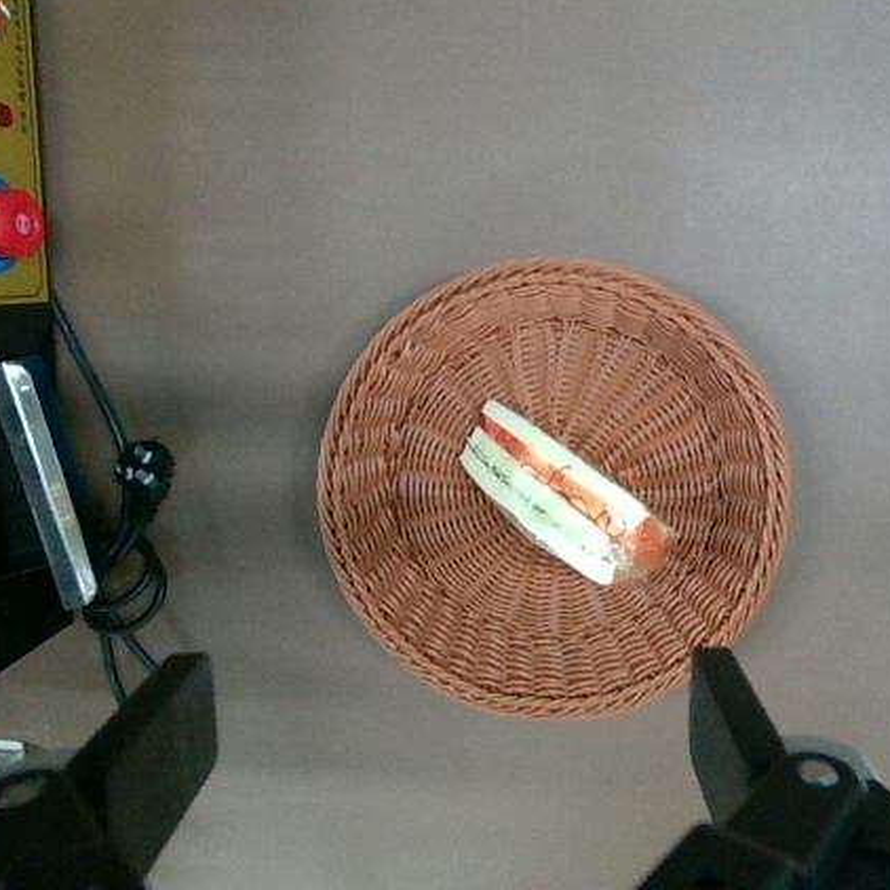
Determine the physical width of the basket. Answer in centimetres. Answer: 29.6 cm
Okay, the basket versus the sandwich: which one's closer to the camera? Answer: the sandwich
